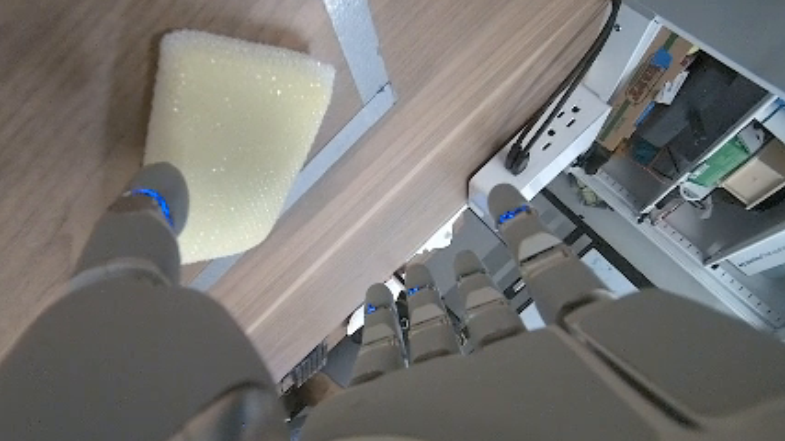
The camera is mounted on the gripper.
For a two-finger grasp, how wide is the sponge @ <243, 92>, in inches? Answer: It measures about 2.6 inches.
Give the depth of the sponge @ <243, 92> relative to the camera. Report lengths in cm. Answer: 14.9 centimetres from the camera.
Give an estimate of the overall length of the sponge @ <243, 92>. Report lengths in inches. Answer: Somewhere around 3.8 inches.
